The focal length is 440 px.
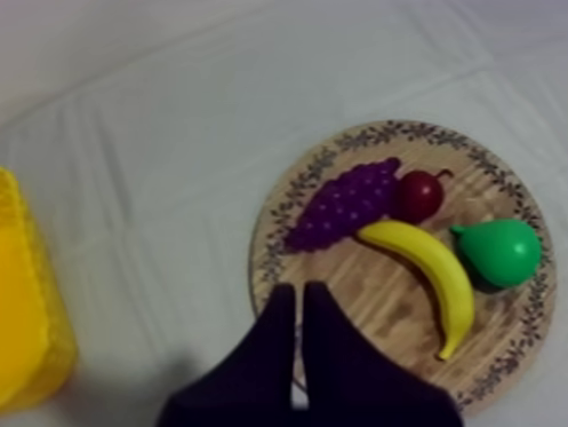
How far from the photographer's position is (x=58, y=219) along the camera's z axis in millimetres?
460

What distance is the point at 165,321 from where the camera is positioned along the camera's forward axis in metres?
0.420

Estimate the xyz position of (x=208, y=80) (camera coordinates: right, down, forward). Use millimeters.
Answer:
(-93, -163, 524)

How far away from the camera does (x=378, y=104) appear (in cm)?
51.0

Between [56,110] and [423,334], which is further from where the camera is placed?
[56,110]

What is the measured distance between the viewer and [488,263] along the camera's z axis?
39.1 centimetres

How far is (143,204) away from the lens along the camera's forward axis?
467 mm

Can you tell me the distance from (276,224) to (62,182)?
262 millimetres

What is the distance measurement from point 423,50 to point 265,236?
332mm

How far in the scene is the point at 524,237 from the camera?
14.86 inches

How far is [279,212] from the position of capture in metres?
0.447

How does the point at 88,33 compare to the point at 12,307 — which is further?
the point at 88,33

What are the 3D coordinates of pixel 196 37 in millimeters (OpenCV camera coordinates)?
(-118, -235, 550)

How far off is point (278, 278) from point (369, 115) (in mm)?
222

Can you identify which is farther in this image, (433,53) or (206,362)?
(433,53)

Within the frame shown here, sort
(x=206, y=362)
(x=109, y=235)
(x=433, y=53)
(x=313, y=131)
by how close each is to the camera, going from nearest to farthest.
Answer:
(x=206, y=362)
(x=109, y=235)
(x=313, y=131)
(x=433, y=53)

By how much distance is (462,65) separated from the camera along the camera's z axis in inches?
21.08

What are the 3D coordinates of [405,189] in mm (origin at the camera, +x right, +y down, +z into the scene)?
(119, -24, 423)

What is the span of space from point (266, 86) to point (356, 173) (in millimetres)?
184

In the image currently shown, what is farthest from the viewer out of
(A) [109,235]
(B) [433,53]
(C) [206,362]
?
(B) [433,53]

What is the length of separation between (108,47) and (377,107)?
1.146ft

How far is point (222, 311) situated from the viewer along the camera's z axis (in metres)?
0.423

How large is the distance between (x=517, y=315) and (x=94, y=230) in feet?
1.517
